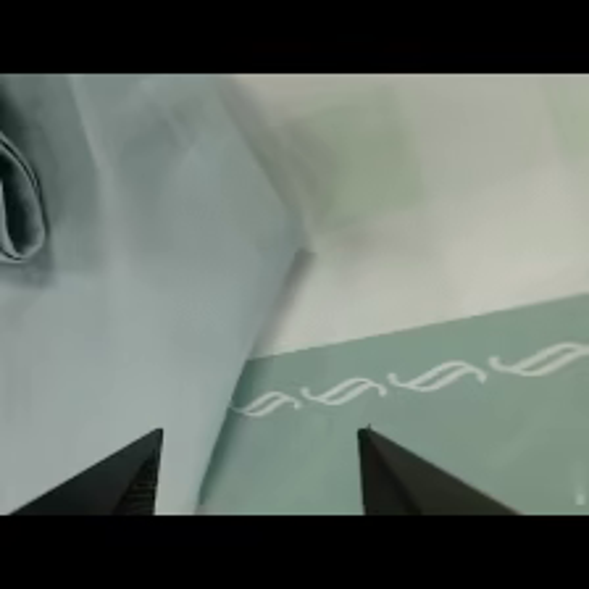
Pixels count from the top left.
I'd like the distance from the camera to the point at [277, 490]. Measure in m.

0.264m

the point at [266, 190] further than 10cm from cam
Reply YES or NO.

YES

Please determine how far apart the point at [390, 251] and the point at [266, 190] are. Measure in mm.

52mm

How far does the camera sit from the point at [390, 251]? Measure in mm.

215mm

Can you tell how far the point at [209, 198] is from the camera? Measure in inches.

9.3in

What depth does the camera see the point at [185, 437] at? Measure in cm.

28.2cm

